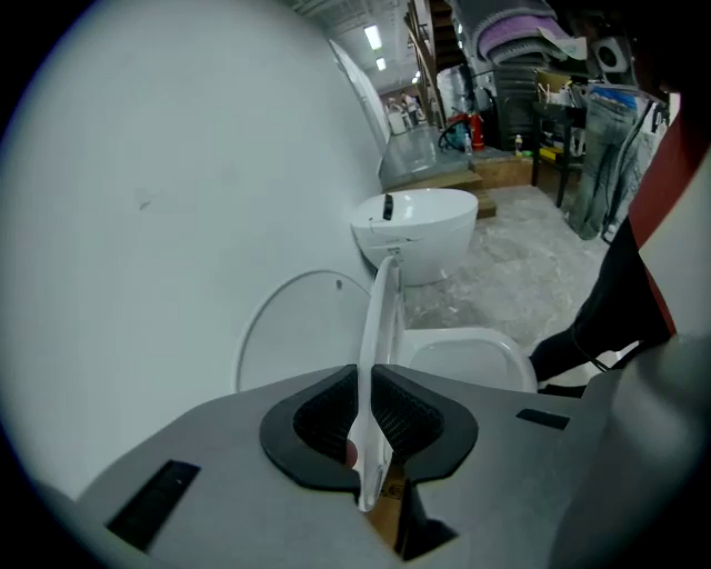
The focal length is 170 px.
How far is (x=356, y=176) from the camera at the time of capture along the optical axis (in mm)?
1083

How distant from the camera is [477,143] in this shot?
47.28 inches

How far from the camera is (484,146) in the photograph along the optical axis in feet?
4.088

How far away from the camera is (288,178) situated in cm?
49.7

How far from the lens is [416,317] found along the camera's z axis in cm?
92.2

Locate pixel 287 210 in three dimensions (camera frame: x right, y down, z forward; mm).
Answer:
(-235, -233, 490)

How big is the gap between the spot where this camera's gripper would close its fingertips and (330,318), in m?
0.165

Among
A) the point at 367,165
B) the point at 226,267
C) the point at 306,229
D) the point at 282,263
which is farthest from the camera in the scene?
the point at 367,165

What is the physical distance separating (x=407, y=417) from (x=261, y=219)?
0.502 meters

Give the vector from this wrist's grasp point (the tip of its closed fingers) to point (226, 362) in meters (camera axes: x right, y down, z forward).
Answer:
(-0.284, 0.112, 0.162)

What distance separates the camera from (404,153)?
2.031 meters

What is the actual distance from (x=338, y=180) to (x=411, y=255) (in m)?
0.566

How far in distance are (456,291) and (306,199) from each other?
904 mm

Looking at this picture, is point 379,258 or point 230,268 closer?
point 230,268

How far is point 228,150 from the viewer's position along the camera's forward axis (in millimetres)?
296

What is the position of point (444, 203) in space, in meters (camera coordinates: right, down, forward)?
(0.410, -0.384, 0.722)

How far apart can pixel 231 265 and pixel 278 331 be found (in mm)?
257

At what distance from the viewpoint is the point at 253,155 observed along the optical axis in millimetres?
369

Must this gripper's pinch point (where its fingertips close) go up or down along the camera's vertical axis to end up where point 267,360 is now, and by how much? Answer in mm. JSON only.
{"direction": "down", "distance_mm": 30}

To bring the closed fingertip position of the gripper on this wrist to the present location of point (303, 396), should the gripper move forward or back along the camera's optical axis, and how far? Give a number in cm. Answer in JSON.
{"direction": "back", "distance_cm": 4.4}

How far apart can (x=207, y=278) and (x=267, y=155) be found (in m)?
0.422

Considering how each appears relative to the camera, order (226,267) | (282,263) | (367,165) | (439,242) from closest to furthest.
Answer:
(226,267) < (282,263) < (439,242) < (367,165)

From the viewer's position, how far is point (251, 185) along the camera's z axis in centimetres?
37.0

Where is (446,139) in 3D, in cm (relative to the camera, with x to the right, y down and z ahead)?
(102.6, -172.2, 151.5)

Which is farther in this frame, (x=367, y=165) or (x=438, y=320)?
(x=367, y=165)

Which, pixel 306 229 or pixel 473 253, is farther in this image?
pixel 473 253

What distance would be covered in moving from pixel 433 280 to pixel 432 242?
0.298 meters
